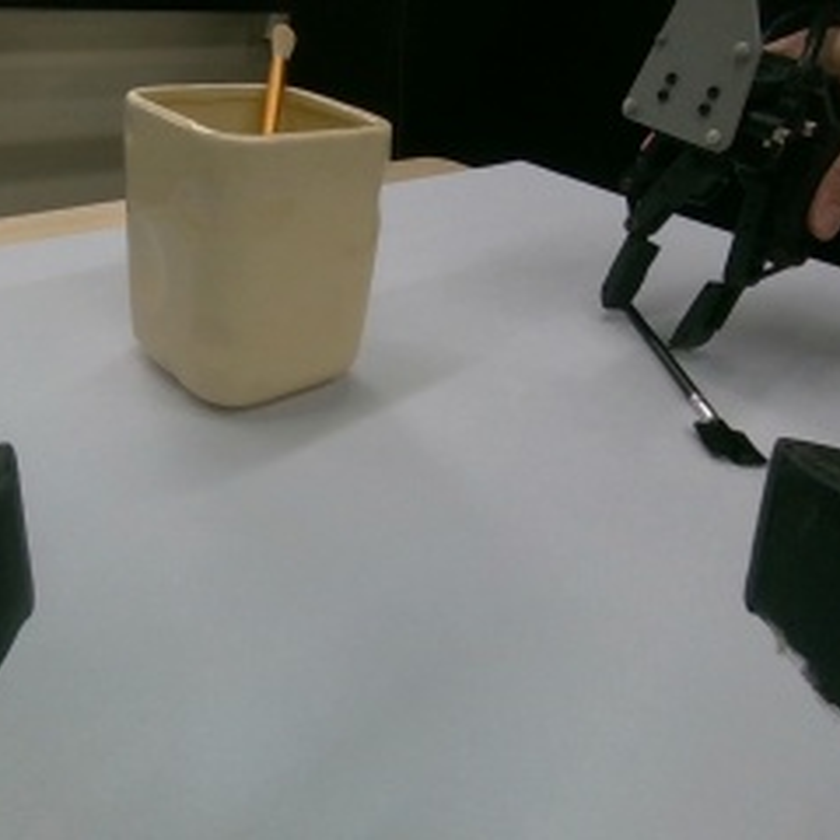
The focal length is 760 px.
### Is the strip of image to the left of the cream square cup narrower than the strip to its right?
Yes.

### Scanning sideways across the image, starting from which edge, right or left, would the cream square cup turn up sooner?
Left.

